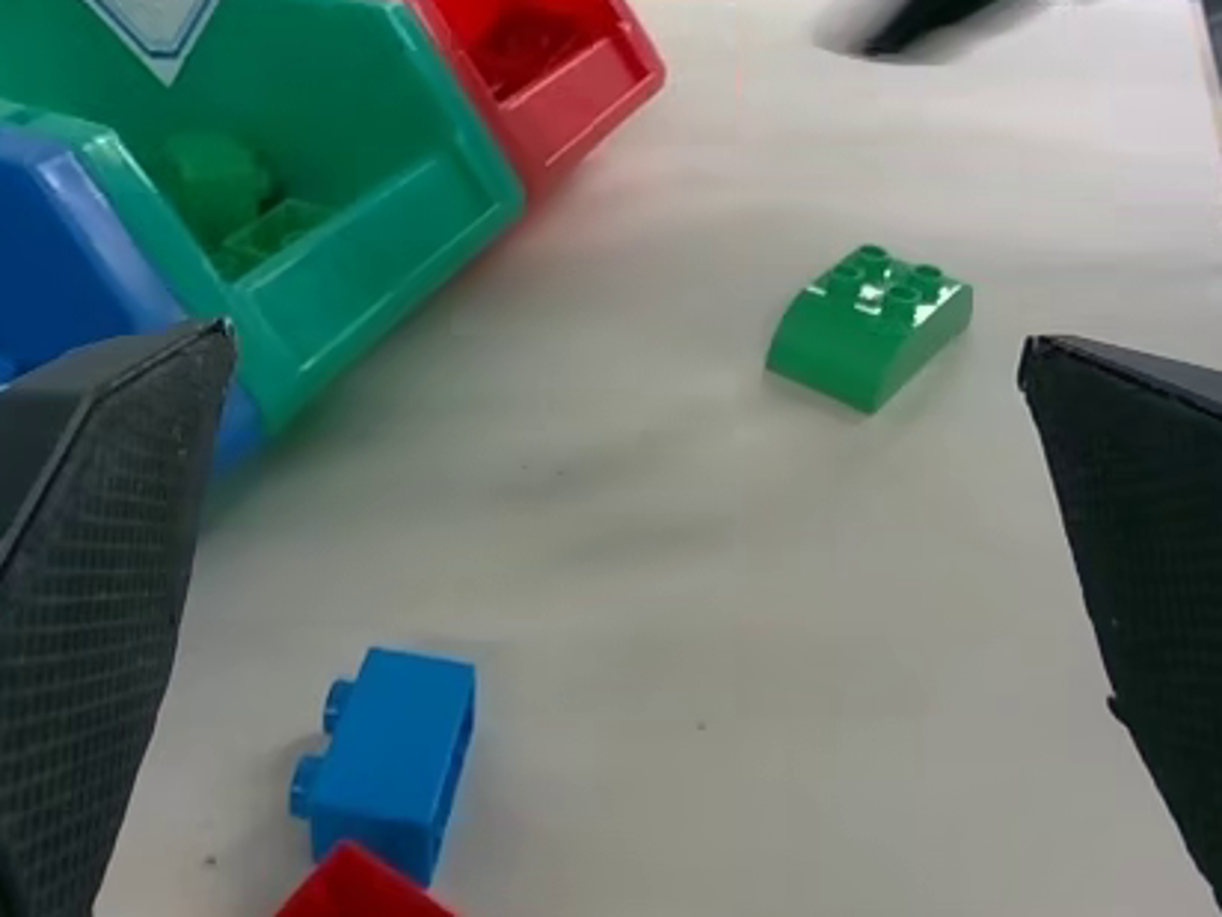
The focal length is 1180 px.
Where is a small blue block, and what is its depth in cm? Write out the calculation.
Location: (398, 719)
Edge pixels: (331, 747), (457, 779)
Size in the image = √((457 - 331)² + (779 - 747)²) = 130 px
Physical size ≈ 2.0 cm
Depth = focal length · physical size / size in the image = 1180 · 2.0 / 130 = 18.2 cm
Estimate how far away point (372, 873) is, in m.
0.151
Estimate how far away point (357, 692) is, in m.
0.187
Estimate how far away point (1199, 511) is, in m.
0.076
